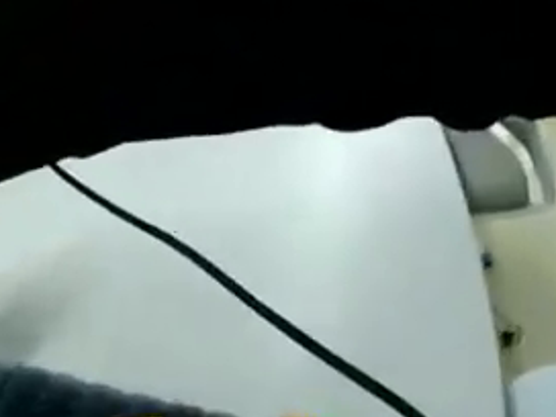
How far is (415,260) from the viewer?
0.839 feet

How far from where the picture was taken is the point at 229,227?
32.8 centimetres

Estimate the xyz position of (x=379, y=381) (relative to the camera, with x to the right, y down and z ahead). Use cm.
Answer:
(4.8, 7.8, 18.5)

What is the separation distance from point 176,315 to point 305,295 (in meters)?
0.077

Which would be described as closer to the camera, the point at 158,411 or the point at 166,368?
the point at 158,411

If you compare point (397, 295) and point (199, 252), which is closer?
point (397, 295)

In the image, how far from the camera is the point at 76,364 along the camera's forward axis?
8.65 inches

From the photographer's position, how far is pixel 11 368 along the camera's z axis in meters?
0.184

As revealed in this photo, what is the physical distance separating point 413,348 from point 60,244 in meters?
0.309

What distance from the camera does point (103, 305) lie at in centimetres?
26.7

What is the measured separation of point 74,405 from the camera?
0.167 meters

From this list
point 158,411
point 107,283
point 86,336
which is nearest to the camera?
point 158,411

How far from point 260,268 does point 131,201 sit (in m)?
0.186

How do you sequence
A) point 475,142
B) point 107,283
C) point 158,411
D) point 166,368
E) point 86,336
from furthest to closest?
point 475,142 > point 107,283 > point 86,336 > point 166,368 > point 158,411

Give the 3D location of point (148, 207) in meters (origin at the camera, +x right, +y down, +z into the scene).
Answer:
(-0.118, -0.002, 0.385)

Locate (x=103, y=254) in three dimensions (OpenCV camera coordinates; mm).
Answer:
(-138, 36, 324)

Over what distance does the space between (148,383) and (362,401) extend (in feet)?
0.355

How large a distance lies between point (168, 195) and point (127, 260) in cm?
10.5

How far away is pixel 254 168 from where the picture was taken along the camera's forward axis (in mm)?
416

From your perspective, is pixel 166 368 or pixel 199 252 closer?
pixel 166 368

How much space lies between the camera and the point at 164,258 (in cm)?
30.5

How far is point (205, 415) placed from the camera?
0.174 meters
